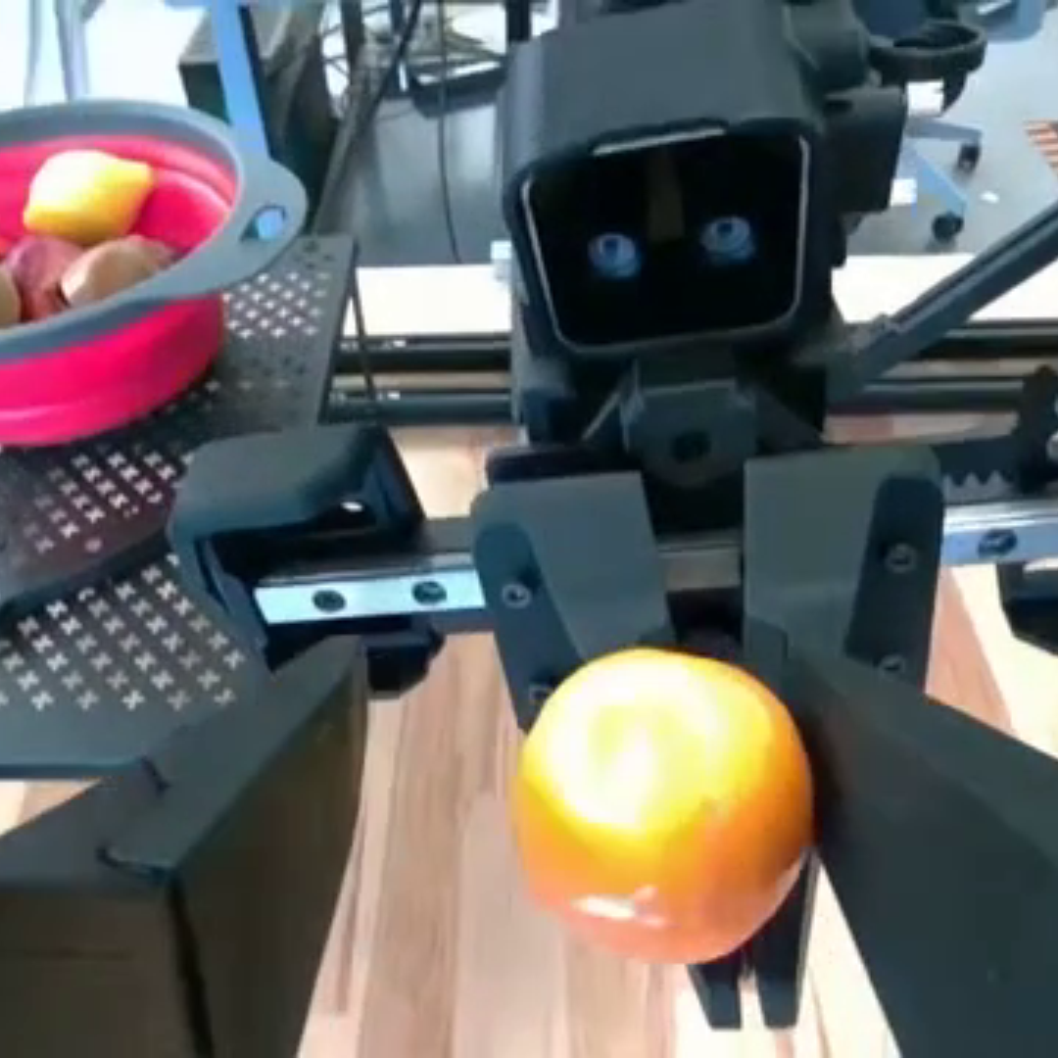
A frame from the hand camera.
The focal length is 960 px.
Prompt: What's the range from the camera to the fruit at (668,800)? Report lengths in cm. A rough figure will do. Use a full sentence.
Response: The estimated depth of the fruit at (668,800) from the camera is 9 cm.

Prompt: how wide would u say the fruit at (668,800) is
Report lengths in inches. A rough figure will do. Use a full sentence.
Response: The fruit at (668,800) is approximately 1 in in width.

